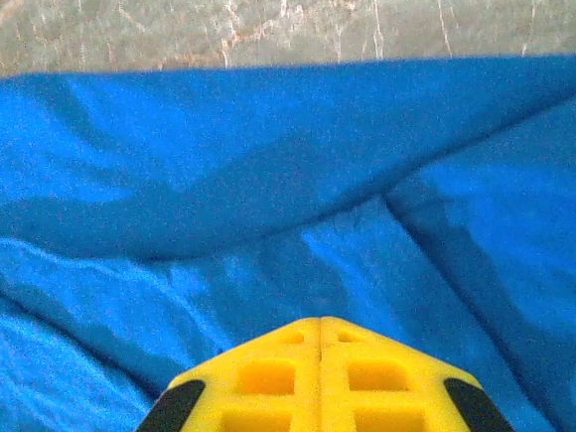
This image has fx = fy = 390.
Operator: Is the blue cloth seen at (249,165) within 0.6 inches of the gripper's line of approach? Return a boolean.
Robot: False
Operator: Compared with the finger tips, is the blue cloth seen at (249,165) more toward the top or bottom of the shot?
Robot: The blue cloth seen at (249,165) is nearer the top of the shot than the finger tips.
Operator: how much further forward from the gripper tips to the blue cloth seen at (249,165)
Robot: It's 0.083 metres.
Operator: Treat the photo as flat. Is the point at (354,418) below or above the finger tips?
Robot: In the photo, the point at (354,418) is below the finger tips.
